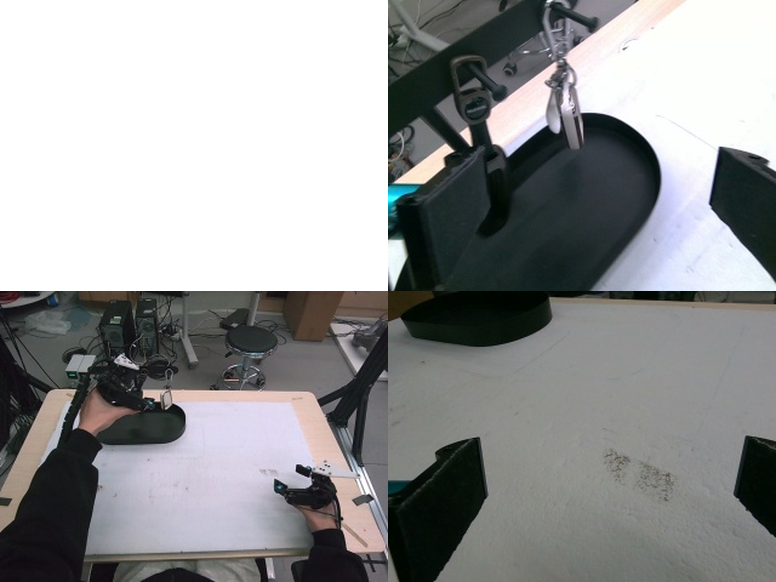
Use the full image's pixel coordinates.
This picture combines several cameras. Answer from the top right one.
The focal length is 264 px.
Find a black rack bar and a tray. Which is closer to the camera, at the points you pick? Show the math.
Black rack bar: at (408, 98), depth ≈ 14.0 cm
Tray: at (620, 200), depth ≈ 28.6 cm
Depths: 14.0 < 28.6
Closer: black rack bar
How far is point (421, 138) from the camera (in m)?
1.203
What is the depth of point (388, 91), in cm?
13.2
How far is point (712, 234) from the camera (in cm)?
25.8
